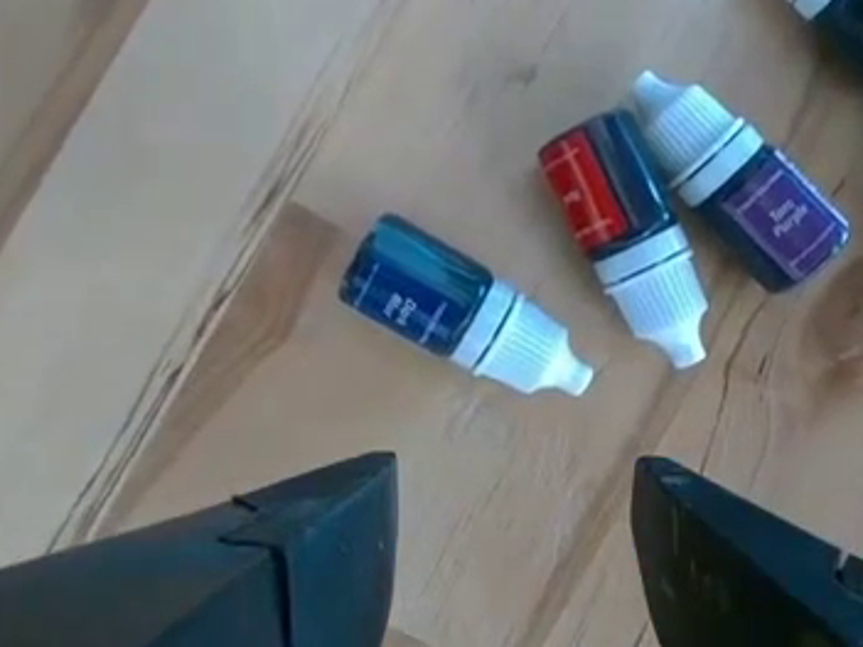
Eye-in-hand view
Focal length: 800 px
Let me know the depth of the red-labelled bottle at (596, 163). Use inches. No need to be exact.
6 inches.
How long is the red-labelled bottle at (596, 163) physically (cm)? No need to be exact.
5 centimeters.
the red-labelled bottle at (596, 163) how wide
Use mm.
16 millimeters.
